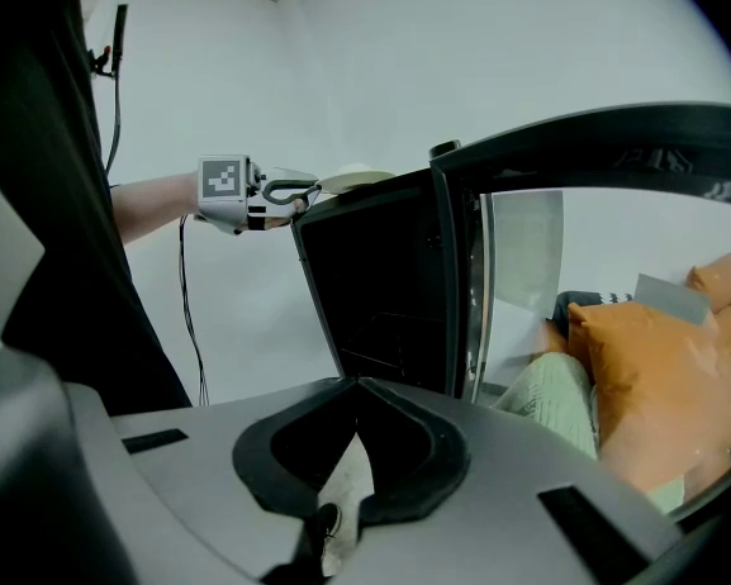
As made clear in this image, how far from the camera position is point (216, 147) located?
468mm

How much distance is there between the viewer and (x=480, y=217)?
0.15m

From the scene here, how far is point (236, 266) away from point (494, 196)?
72.9 centimetres

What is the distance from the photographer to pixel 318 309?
479mm

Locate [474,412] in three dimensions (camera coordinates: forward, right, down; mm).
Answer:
(66, 45, 49)

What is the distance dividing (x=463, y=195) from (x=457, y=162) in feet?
0.10

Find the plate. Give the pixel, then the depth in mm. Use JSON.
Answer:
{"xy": [359, 176], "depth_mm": 278}

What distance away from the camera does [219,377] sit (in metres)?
0.57

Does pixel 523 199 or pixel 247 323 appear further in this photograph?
pixel 247 323

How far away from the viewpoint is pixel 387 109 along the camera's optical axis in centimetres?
56.9

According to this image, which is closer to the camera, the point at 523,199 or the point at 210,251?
the point at 523,199

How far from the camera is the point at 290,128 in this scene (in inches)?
26.15

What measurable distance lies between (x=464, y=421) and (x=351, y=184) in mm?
323

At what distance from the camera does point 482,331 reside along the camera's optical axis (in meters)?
0.20

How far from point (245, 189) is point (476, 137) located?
0.72 meters

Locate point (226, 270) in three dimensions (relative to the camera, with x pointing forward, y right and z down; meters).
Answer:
(0.568, -0.482, -0.075)

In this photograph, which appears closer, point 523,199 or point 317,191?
point 523,199

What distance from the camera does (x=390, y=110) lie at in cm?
56.5
